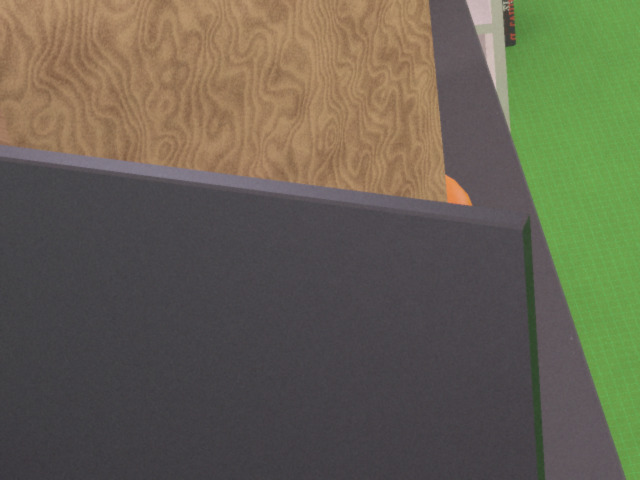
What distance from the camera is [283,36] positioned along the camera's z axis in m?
0.849

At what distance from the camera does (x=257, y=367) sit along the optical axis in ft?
1.880

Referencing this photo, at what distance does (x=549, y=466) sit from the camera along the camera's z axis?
1.021 meters

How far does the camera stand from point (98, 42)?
0.736m

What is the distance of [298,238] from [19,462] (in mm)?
190

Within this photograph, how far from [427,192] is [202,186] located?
49.7 cm

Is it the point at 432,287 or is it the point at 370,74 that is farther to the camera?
the point at 370,74

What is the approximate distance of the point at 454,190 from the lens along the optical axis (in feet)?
3.720

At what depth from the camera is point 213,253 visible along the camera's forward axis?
0.547 m

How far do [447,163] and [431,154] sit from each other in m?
0.274

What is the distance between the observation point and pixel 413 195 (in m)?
1.004

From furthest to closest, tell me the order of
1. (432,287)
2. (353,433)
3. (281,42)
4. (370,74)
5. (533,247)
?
(533,247) > (370,74) > (281,42) > (353,433) > (432,287)

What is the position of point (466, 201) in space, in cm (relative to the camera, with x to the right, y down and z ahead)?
(9.8, -2.6, 113.8)

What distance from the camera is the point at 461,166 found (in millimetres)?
1274

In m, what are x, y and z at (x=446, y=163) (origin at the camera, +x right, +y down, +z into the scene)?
(0.095, -0.058, 1.280)

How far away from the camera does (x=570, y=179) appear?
8.834 feet

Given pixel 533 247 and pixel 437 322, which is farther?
pixel 533 247

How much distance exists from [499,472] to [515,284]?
0.272 ft

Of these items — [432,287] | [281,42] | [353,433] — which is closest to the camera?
[432,287]

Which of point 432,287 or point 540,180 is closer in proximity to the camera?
point 432,287

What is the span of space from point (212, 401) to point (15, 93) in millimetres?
183

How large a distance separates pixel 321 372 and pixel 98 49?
236 mm

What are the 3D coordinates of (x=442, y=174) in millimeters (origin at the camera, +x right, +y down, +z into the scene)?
(74, -39, 1026)
